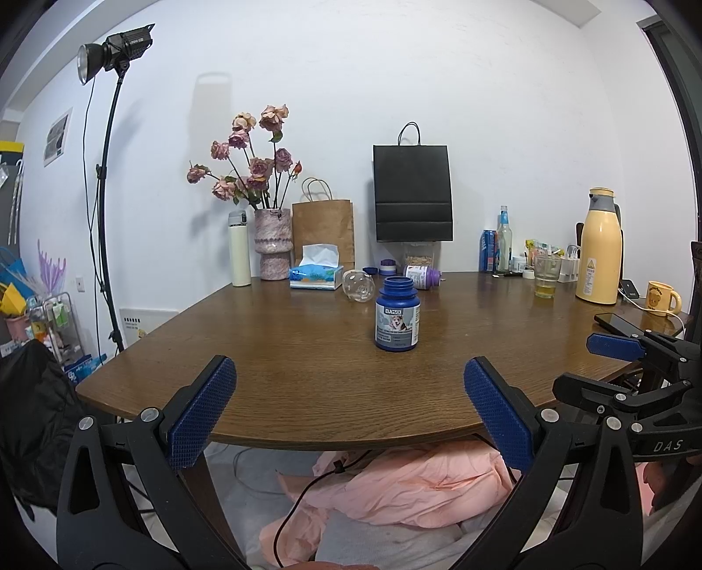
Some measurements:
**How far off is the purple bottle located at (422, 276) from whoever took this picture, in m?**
0.689 m

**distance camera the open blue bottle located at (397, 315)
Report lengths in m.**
0.353 m

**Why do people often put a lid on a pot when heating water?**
A lid traps heat, so the water warms up faster and uses less energy.

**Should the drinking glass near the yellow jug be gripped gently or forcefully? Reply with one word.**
Gently

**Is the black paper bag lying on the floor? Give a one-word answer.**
No

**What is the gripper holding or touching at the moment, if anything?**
The gripper isn't holding or touching anything.

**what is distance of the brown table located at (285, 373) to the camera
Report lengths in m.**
0.312 m

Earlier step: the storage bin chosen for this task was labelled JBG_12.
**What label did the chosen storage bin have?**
It was labelled JBG_12

